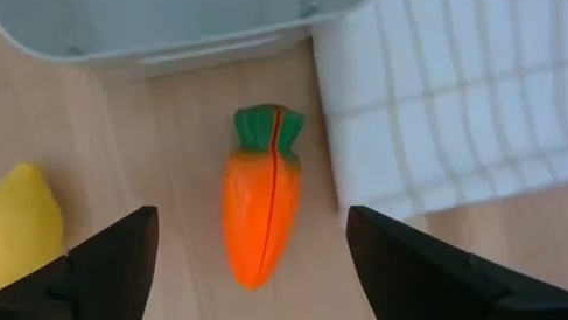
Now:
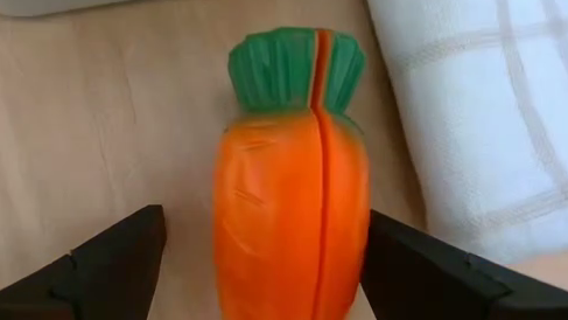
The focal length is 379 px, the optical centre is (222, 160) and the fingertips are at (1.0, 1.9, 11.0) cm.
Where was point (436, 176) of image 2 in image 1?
[341, 179]
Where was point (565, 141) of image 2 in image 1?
[415, 162]
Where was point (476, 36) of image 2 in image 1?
[370, 107]
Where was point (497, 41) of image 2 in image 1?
[384, 106]
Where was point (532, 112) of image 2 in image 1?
[400, 145]
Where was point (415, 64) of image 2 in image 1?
[335, 120]
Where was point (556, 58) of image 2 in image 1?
[422, 111]
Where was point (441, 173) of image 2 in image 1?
[343, 178]
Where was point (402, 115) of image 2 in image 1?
[329, 144]
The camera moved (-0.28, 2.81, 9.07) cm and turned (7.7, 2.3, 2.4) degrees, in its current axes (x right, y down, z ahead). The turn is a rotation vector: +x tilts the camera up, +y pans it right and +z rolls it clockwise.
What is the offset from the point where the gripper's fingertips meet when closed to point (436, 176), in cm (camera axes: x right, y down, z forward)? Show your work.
In image 1: (341, 179)
Lens distortion: small
With the camera's turn undone = (341, 179) rotated by (-7.7, -2.3, -2.4) degrees = (328, 225)
Shift in x = 328 − 436 = -108 px
Pixels from centre = 328 − 222 = 106 px
Depth = (focal length × move right − pixels from centre × move ahead) ÷ shift = (379 × (-0.28) − 106 × 9.07) ÷ (-108) = (-106.12 − 961.42) ÷ (-108) = -1067.54 ÷ (-108) = 9.9 cm
Right of the camera = (x − centre x) × depth ÷ focal length = (436 − 222) × 9.9 ÷ 379 = 5.6 cm
Down from the camera = (y − centre y) × depth ÷ focal length = (176 − 160) × 9.9 ÷ 379 = 0.4 cm
Offset = (right, down, depth) − fingertips = (5.6, 0.4, 9.9) − (1.0, 1.9, 11.0) = (4.6, -1.5, -1.1) cm
If I closed now, would that point be between the fingertips? maybe
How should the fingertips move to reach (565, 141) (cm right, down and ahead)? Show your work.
In image 1: (415, 162)
Lens distortion: small
With the camera's turn undone = (415, 162) rotated by (-7.7, -2.3, -2.4) degrees = (399, 205)
Shift in x = 399 − 565 = -166 px
Pixels from centre = 399 − 222 = 177 px
Depth = (focal length × move right − pixels from centre × move ahead) ÷ shift = (379 × (-0.28) − 177 × 9.07) ÷ (-166) = (-106.12 − 1605.39) ÷ (-166) = -1711.51 ÷ (-166) = 10.3 cm
Right of the camera = (x − centre x) × depth ÷ focal length = (565 − 222) × 10.3 ÷ 379 = 9.3 cm
Down from the camera = (y − centre y) × depth ÷ focal length = (141 − 160) × 10.3 ÷ 379 = -0.5 cm
Offset = (right, down, depth) − fingertips = (9.3, -0.5, 10.3) − (1.0, 1.9, 11.0) = (8.3, -2.4, -0.7) cm
If I closed now, would that point be between the fingertips? no
